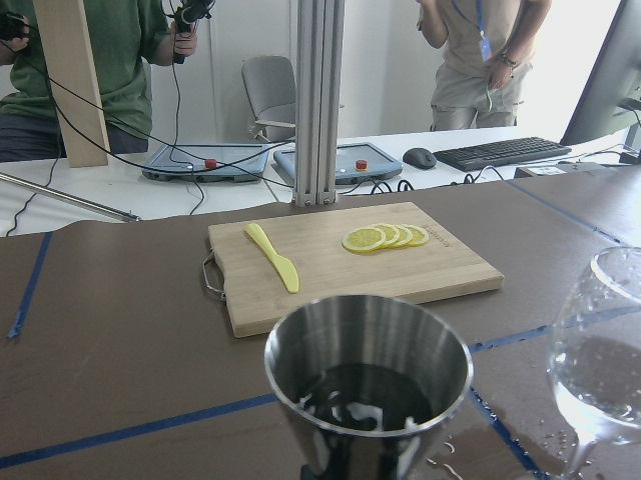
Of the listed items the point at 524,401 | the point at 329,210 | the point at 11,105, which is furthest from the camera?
the point at 11,105

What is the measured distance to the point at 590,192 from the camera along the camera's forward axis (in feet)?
2.86

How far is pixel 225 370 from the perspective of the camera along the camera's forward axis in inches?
17.17

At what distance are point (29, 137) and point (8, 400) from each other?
1204mm

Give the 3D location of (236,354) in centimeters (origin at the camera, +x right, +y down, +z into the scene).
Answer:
(-8.2, 11.0, 45.6)

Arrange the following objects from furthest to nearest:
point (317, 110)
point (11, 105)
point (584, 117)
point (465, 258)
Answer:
1. point (11, 105)
2. point (584, 117)
3. point (317, 110)
4. point (465, 258)

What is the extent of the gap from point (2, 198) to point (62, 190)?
0.12 meters

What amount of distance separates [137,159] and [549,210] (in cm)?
101.9

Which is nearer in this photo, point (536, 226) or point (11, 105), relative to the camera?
point (536, 226)

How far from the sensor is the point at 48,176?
1.13 metres

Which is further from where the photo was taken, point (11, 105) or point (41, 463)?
point (11, 105)

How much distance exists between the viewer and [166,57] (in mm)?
1486

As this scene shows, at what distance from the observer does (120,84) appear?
4.815ft

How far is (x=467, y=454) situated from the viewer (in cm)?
36.4

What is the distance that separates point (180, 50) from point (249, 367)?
3.869ft

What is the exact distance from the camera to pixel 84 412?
38.8cm

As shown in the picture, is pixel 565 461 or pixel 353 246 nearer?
pixel 565 461

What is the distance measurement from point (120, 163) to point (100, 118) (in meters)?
0.12

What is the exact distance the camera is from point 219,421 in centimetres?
38.5

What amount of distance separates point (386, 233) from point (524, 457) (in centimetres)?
33.7

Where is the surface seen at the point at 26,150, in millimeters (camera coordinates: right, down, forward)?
(-842, -264, 1327)

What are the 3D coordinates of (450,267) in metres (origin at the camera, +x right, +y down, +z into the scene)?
(0.162, 0.031, 0.584)

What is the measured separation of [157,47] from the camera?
4.850 ft
